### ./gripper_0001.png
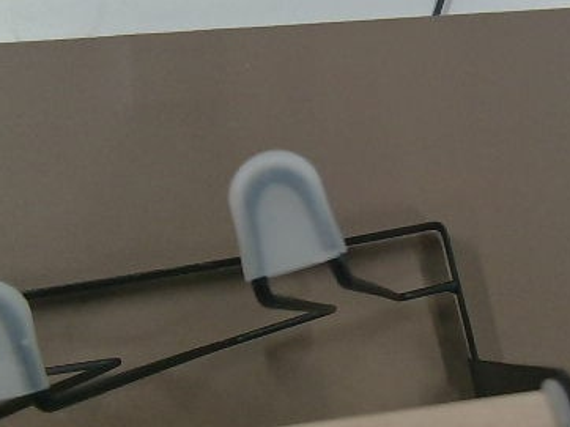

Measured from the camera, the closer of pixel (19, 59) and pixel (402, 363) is pixel (402, 363).
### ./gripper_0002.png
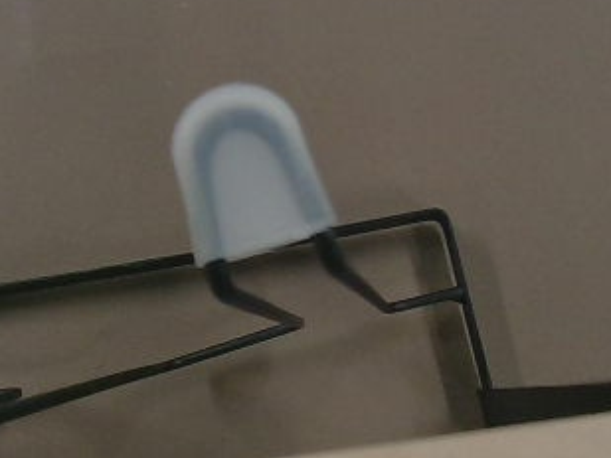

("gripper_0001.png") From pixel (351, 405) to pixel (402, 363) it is 2.6 cm.
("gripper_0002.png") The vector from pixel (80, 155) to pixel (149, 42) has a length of 4.4 cm.
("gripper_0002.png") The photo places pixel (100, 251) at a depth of 29.4 cm.
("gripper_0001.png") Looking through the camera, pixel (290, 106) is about 31.8 cm away.
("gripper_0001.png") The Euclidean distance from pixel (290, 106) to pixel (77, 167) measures 9.6 cm.
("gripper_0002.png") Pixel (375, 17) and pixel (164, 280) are 11.0 cm apart.
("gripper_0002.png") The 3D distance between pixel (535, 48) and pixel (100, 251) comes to 15.4 cm.
